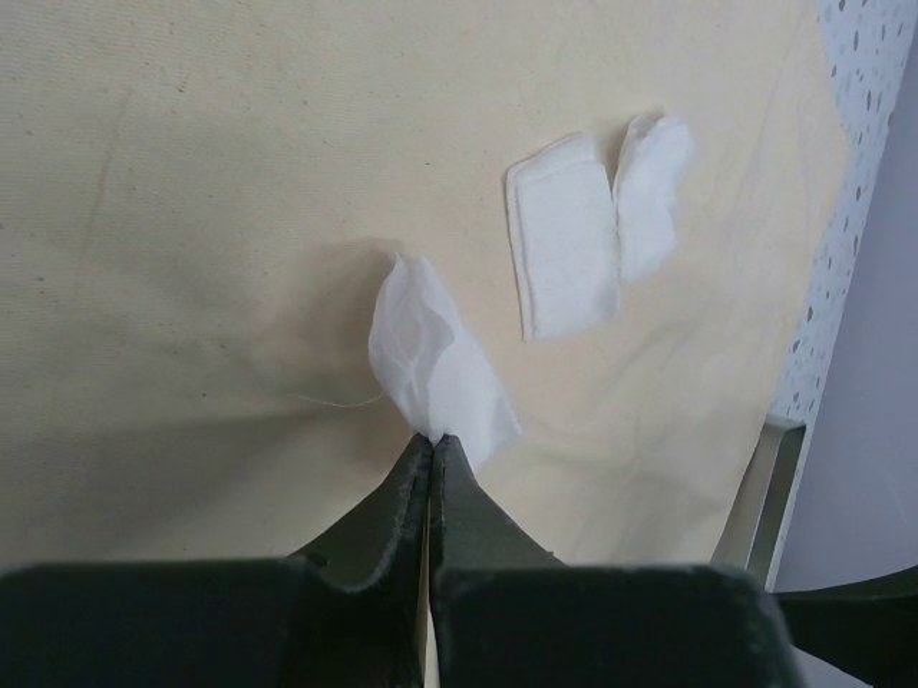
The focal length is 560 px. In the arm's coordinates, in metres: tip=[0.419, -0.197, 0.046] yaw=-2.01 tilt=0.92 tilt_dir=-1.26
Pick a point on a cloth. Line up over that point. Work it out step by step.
Cloth: pixel (432, 366)
Where the gripper would land: (373, 411)
Gap right in the image ≈ -0.005 m (measured parallel to the ground, though from here the point appears right of the landing spot)
Gap up in the image ≈ 0.023 m
Image right, in the arm's axes = (cos(yaw), sin(yaw)) = (cos(-2.01), sin(-2.01)) = (-0.425, -0.905)
Image up, in the arm's axes = (-sin(yaw), cos(yaw)) = (0.905, -0.425)
Move = gap right × image right + gap up × image up = -0.005 × (-0.425, -0.905) + 0.023 × (0.905, -0.425) = (0.023, -0.005) m
Target = tip + move = (0.419, -0.197) + (0.023, -0.005) = (0.442, -0.202) m
Distance to move = √(0.023² + (-0.005)²) = 0.024 m
Lined up before the move (within 0.02 m)? 0.024 ≥ 0.02, so no
